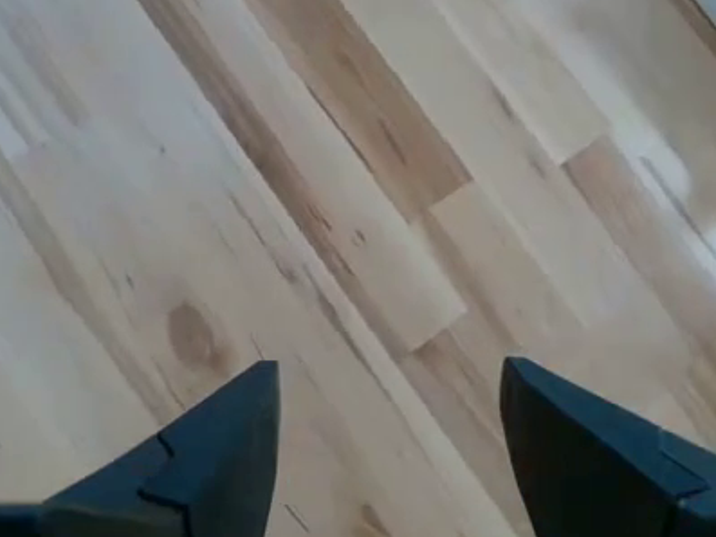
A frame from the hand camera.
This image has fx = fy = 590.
Operator: Distance of the spot at x=684, y=145 from the lens in cm? Answer in a sentence.
Robot: The range from the camera to the spot at x=684, y=145 is 32.9 cm.
Operator: The spot at x=615, y=310 and the spot at x=56, y=263: which is further from the camera? Answer in a sentence.
Robot: Between the spot at x=615, y=310 and the spot at x=56, y=263, the greater distance from the camera belongs to the spot at x=615, y=310.
Operator: How much further from the lens than the spot at x=238, y=485 is the spot at x=258, y=81 in cm? Answer in a sentence.
Robot: The additional distance from the camera to the spot at x=258, y=81, beyond the spot at x=238, y=485, is 20.5 cm.
